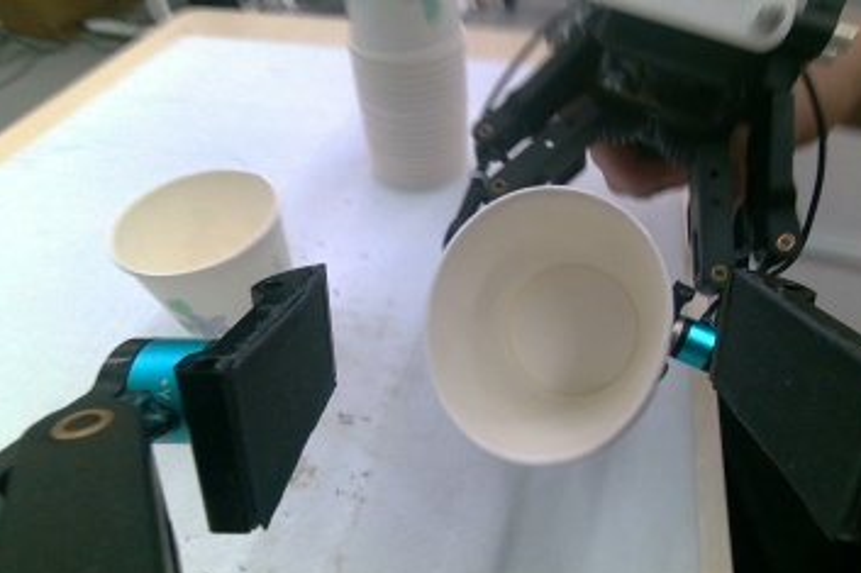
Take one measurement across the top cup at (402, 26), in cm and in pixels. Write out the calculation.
Real size: about 6.3 cm
Edges: (350, 26), (459, 26)
Size in the image = 459 - 350 = 109 px
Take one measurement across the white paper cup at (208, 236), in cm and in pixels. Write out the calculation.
Real size: about 7.2 cm
Edges: (154, 295), (262, 179)
Size in the image = sqrt((262 - 154)^2 + (295 - 179)^2) = 158 px
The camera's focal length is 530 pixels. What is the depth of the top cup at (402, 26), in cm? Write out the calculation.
Depth = focal length * real size / size in the image = 530 * 6.3 / 109 = 30.6 cm
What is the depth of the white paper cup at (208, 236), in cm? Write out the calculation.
Depth = focal length * real size / size in the image = 530 * 7.2 / 158 = 24.2 cm
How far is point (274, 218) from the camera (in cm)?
23.5
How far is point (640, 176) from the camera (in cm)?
22.8
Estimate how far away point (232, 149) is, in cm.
41.1
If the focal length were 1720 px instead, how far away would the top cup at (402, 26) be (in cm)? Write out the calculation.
Depth = focal length * real size / size in the image = 1720 * 6.3 / 109 = 99.4 cm
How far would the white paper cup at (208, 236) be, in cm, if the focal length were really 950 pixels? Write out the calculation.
Depth = focal length * real size / size in the image = 950 * 7.2 / 158 = 43.3 cm
